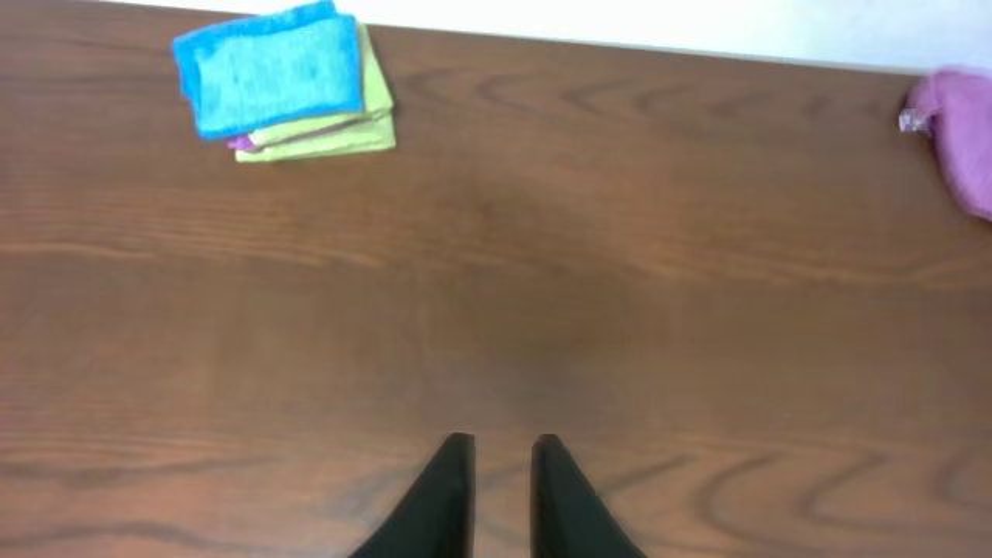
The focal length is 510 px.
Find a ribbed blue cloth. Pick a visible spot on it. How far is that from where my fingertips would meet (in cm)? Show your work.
Where the fingertips would meet: at (494, 457), depth ≈ 9.5 cm
Ribbed blue cloth: at (270, 67), depth ≈ 48.8 cm
Forward = object depth - fingertip depth = 48.8 - 9.5 = 39.3 cm
Right of the fingertips ≈ -22.3 cm
Down from the fingertips ≈ -24.1 cm
Straight-line distance = √(forward² + right² + down²) = √(39.3² + (-22.3)² + (-24.1)²) = 51.2 cm
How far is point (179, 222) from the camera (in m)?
0.50
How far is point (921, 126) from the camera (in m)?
0.67
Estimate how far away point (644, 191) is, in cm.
57.3
